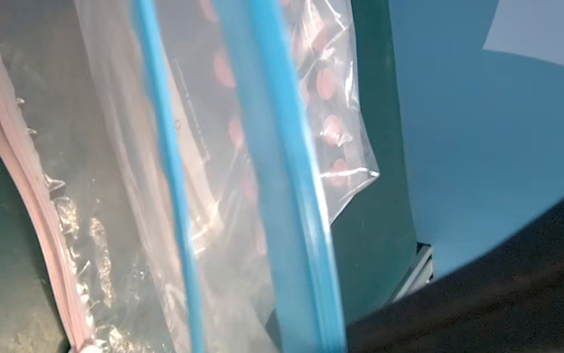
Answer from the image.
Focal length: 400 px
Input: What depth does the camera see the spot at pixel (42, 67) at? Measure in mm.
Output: 158 millimeters
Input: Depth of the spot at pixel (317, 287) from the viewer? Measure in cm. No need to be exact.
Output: 8 centimeters
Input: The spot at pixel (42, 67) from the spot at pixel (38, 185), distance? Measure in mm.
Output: 50 millimeters
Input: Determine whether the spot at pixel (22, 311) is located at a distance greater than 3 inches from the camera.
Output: yes
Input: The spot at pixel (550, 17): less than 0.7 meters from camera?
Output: yes
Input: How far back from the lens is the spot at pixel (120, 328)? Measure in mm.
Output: 202 millimeters
